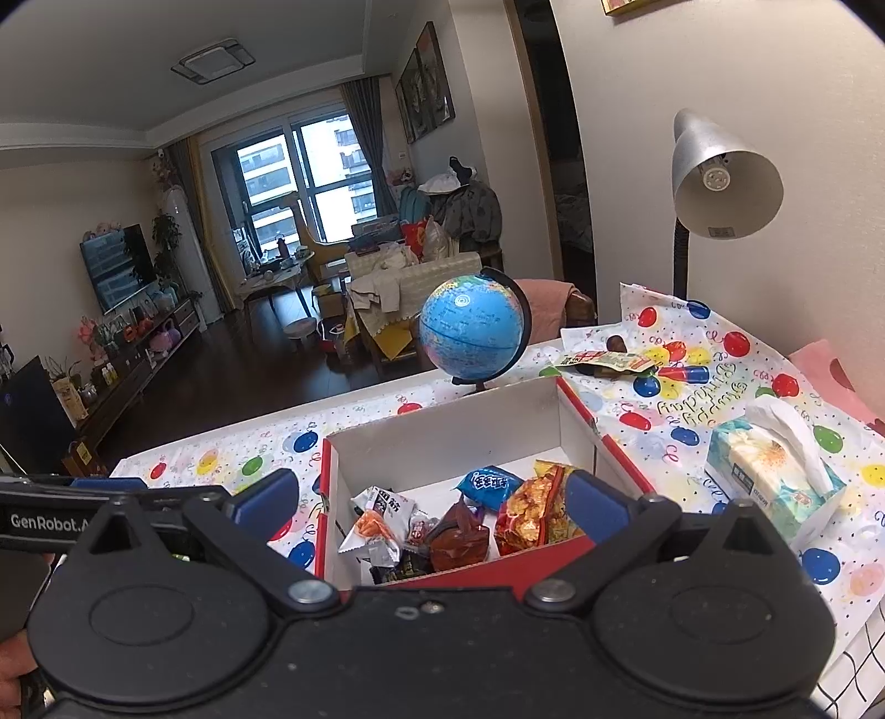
Query: When rendering a z-buffer whose values increase with distance from the camera, which has the larger value, the globe near column 474, row 335 or the tissue pack near column 748, row 460?
Result: the globe
Query: If the lamp near column 726, row 188 were knocked directly away from the blue packet near column 490, row 485, would it slide toward the right or left edge of the picture?
Result: right
Query: Right or left: which direction should I push the tissue pack near column 748, row 460 to widen its gap from the photo's centre line?
Result: right
Query: Would the NumPy slice img[:, img.shape[1] // 2:] include the tissue pack near column 748, row 460?
Result: yes
Query: If a second camera were placed far out along the first camera's view direction, facing back at it, which object would it see as more distant, the tissue pack near column 748, row 460 or the globe near column 474, row 335?
Result: the tissue pack
Query: Suppose a coordinate system puts the lamp near column 726, row 188 at a higher x than the globe near column 474, row 335. Toward which image side, left or right, does x increase?
Result: right
